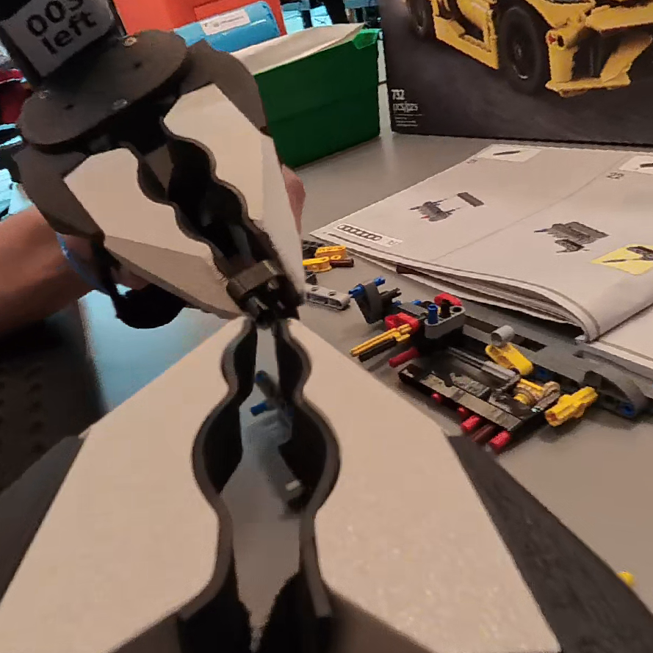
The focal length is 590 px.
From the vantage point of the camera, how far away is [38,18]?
225 millimetres

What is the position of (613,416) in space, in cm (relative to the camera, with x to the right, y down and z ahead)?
(11.7, 3.9, 25.4)

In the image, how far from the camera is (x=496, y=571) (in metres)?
0.073

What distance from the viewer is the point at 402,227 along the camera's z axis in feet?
1.498

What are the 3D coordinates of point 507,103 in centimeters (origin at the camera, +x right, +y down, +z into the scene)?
(15.6, -19.1, 56.6)

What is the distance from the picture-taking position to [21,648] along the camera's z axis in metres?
0.058

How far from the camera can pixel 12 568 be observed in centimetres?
6.8

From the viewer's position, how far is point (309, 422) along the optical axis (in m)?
0.100

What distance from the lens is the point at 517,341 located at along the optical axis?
0.305 meters

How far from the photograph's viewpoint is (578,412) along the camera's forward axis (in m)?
0.251

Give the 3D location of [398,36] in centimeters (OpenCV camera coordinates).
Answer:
(6.6, -28.0, 62.8)

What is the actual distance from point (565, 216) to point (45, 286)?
337 millimetres

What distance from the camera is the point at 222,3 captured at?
1.451m
